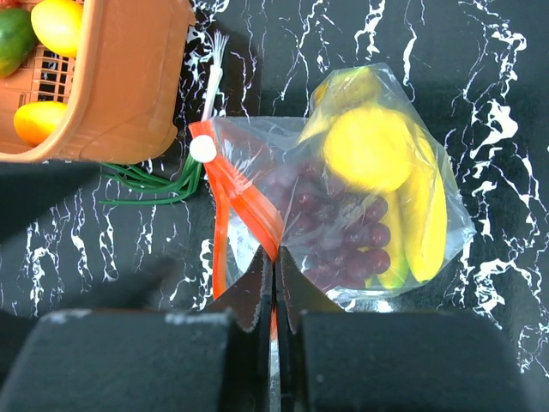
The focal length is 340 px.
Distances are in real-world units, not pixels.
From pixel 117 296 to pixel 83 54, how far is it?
1.064 feet

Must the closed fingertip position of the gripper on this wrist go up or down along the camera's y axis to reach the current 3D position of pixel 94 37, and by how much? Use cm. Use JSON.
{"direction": "up", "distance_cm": 15.9}

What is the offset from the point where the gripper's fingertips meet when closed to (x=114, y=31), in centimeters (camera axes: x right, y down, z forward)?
(-14.1, -17.5, 14.1)

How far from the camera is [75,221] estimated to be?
0.49m

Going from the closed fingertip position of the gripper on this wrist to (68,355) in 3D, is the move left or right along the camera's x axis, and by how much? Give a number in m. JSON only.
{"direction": "left", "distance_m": 0.018}

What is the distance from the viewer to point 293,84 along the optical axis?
38.5 cm

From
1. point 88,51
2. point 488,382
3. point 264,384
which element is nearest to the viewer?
point 488,382

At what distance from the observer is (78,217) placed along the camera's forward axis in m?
0.49

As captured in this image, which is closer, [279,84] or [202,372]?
[202,372]

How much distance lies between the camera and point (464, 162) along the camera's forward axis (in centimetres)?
33.1

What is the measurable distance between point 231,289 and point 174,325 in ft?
0.21

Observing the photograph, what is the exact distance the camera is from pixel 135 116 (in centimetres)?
34.3

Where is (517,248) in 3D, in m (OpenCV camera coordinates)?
(0.229, 0.037, 0.317)

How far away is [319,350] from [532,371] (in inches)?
15.42

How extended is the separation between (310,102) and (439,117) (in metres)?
0.14

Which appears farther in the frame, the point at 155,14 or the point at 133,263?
the point at 133,263

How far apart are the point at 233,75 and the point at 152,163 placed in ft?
0.52

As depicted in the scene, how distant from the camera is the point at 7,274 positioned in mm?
536

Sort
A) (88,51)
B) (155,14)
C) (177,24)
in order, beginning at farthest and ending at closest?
1. (177,24)
2. (155,14)
3. (88,51)

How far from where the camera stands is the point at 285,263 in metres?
0.12

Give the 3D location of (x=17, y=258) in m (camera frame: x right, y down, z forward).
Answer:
(-0.415, 0.078, 0.529)

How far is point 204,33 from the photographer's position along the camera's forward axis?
1.382 ft

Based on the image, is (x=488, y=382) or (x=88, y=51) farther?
(x=88, y=51)

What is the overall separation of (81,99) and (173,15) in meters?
0.17

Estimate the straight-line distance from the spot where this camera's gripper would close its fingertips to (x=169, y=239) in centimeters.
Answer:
32.2

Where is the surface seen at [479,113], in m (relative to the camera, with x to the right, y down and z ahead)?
(0.198, -0.094, 0.326)

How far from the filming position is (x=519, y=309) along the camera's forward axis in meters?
0.32
